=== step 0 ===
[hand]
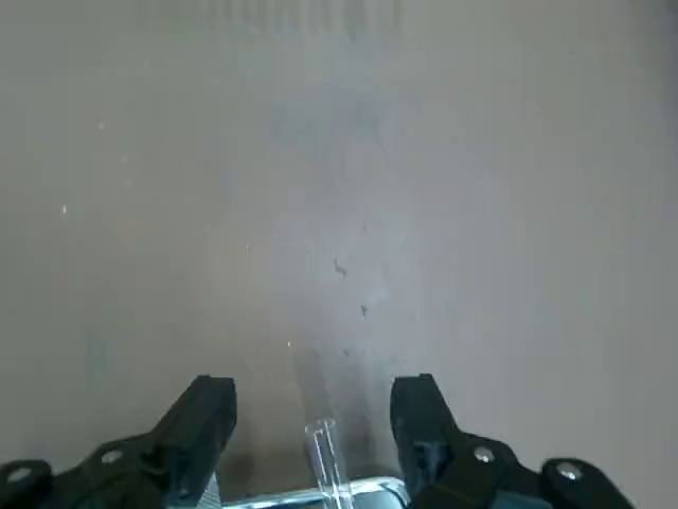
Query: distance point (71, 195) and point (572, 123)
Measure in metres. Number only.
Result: 0.400
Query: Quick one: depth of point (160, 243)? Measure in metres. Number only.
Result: 0.301
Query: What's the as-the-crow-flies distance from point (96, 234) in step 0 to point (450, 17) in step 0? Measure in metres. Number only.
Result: 0.341
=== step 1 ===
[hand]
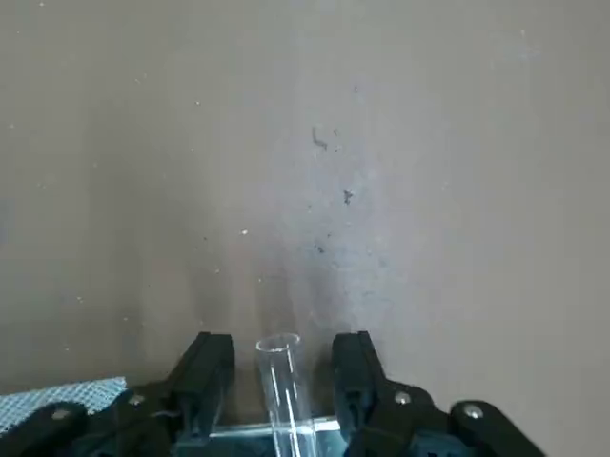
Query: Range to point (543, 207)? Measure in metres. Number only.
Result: 0.200
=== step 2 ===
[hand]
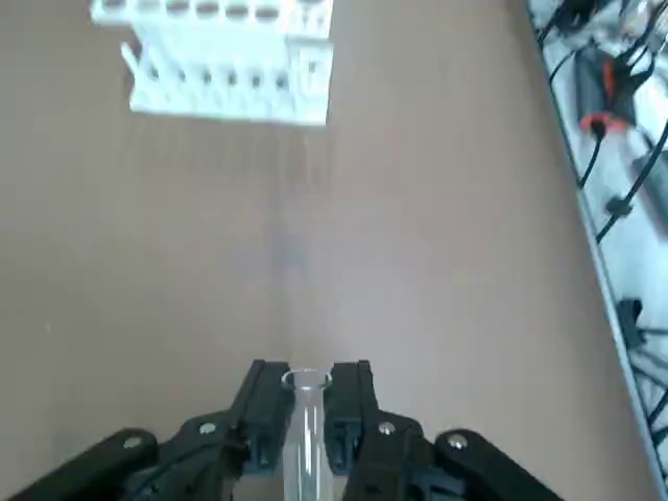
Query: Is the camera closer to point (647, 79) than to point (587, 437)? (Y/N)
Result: N
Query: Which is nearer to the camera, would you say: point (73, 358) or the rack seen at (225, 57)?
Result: point (73, 358)
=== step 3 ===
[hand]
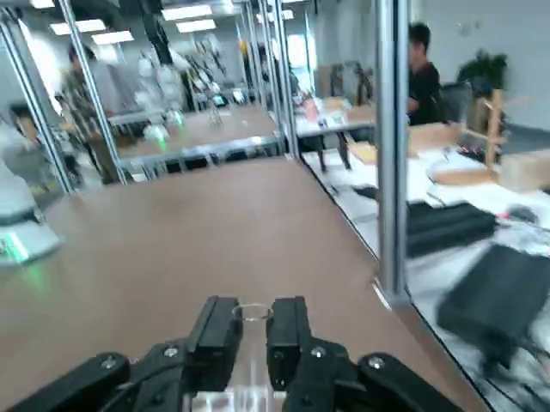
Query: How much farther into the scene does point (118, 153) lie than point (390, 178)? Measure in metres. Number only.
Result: 1.888
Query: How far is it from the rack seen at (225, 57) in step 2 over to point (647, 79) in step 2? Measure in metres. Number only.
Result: 0.466
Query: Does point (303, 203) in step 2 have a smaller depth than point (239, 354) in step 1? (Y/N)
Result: N
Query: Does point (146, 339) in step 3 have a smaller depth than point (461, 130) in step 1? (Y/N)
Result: N
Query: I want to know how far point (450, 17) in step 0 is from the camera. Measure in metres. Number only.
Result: 0.354
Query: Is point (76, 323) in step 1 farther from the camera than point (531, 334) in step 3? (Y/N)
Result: N
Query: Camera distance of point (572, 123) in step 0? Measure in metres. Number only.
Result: 0.333
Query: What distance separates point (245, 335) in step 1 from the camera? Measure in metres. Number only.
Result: 0.187
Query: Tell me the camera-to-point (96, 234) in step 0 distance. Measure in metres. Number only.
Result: 0.302
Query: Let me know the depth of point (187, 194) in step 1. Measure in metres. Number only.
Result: 0.196
